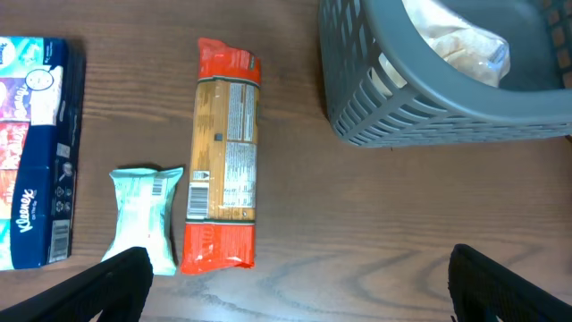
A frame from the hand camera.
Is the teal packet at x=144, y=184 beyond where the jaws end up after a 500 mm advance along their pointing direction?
No
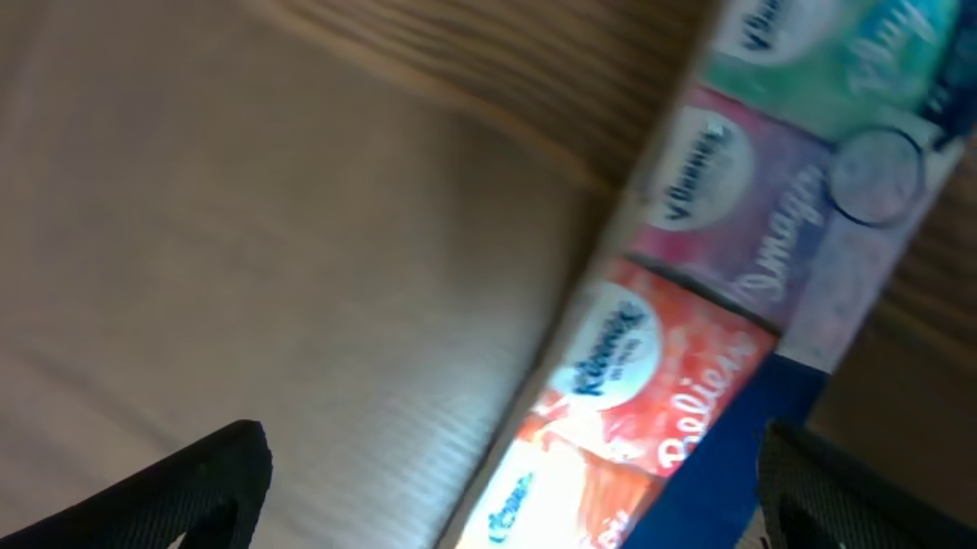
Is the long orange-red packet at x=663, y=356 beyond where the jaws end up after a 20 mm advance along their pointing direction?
Yes
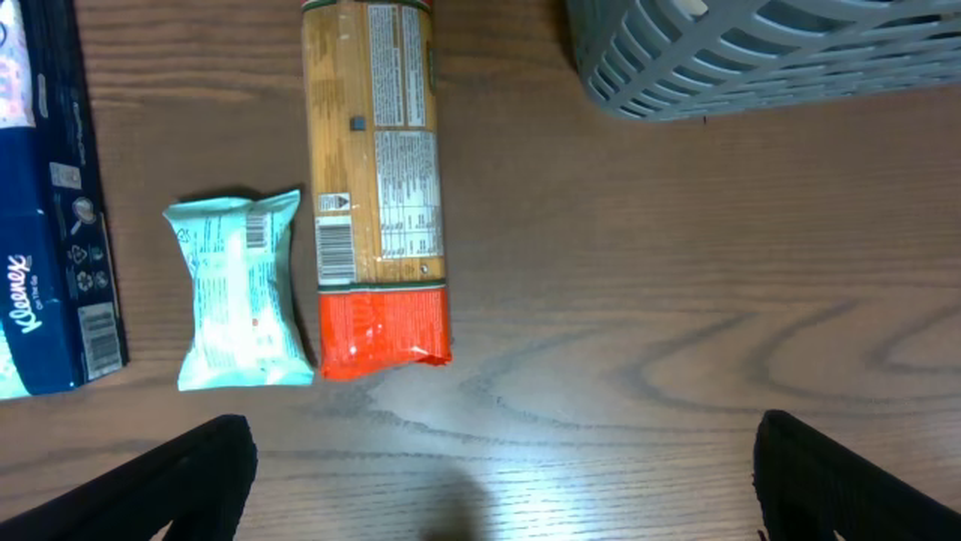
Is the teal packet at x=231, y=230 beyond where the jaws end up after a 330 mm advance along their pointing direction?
No
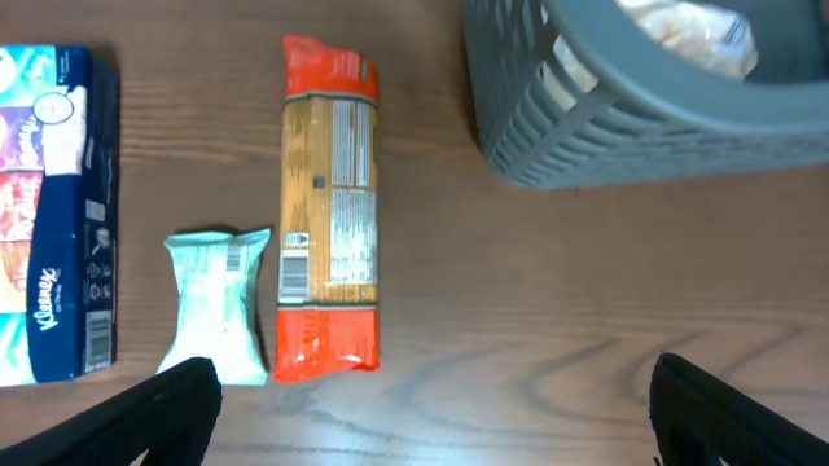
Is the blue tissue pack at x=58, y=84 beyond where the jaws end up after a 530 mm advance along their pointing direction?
No
